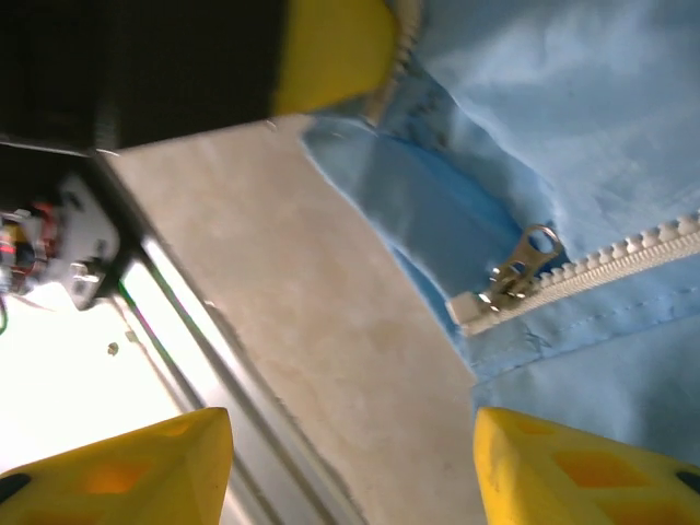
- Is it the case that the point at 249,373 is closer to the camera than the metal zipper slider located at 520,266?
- no
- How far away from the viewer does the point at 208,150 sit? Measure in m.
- approximately 0.210 meters
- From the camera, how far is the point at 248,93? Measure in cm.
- approximately 8.5 centimeters
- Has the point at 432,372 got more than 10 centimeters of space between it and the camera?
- yes
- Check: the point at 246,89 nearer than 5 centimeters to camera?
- no
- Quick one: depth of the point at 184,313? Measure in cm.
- approximately 23.0 centimeters
